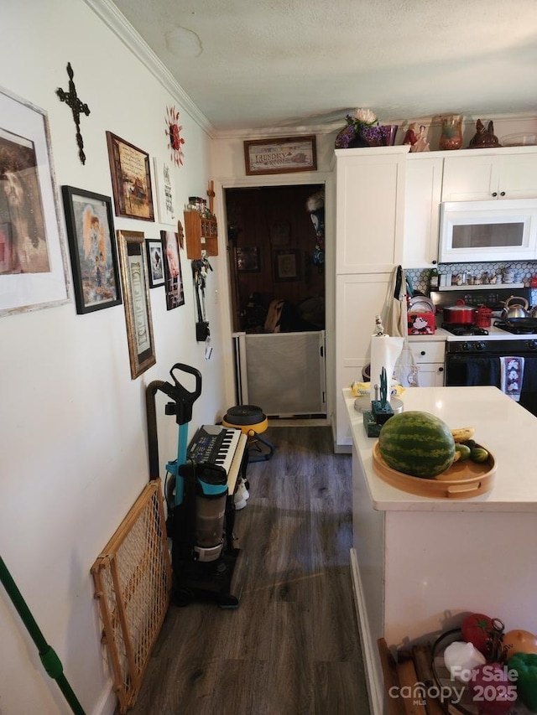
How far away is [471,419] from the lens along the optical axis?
5.45ft

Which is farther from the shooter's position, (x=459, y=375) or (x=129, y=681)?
(x=459, y=375)

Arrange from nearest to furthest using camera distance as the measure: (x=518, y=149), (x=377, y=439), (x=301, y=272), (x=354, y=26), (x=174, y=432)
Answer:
1. (x=377, y=439)
2. (x=354, y=26)
3. (x=174, y=432)
4. (x=518, y=149)
5. (x=301, y=272)

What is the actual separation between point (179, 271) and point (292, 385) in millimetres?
1909

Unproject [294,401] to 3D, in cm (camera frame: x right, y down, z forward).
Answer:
(25, 42, 414)

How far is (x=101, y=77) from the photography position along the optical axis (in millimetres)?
1599

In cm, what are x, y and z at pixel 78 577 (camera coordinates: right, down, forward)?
(-60, 70, 138)

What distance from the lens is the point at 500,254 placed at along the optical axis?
10.8ft

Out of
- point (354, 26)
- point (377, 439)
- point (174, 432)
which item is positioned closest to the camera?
point (377, 439)

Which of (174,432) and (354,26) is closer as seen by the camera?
(354,26)

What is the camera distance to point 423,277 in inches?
144

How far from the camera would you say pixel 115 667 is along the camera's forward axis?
154 cm

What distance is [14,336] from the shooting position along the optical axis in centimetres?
109

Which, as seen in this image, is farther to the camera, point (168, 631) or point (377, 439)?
point (168, 631)

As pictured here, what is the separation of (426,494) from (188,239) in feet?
7.01

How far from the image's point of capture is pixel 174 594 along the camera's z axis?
2072mm

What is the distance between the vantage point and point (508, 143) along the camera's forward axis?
128 inches

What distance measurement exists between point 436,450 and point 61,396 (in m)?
1.09

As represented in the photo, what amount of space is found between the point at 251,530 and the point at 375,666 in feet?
3.82

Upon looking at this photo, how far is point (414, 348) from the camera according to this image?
329 cm

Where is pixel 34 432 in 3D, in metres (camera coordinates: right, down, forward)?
(-0.63, 0.20, 1.17)

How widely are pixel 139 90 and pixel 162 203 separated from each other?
0.49 m

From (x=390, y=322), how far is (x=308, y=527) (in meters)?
1.60
